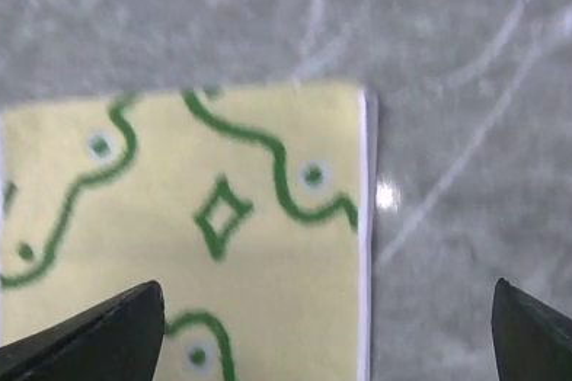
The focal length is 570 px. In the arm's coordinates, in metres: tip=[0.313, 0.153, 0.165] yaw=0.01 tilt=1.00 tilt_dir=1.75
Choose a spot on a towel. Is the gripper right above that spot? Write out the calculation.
Towel: pixel (232, 194)
Where the gripper would land: (417, 292)
Offset right in the image ≈ -0.106 m
Offset up in the image ≈ 0.057 m
Image right, in the arm's axes = (cos(yaw), sin(yaw)) = (cos(0.01), sin(0.01)) = (1.000, 0.010)
Image up, in the arm's axes = (-sin(yaw), cos(yaw)) = (-0.010, 1.000)
Move = offset right × image right + offset up × image up = -0.106 × (1.000, 0.010) + 0.057 × (-0.010, 1.000) = (-0.107, 0.056) m
Target = tip + move = (0.313, 0.153) + (-0.107, 0.056) = (0.206, 0.209) m
Distance to move = √((-0.107)² + 0.056²) = 0.121 m
Lined up (within 0.02 m)? 0.121 ≥ 0.02, so no
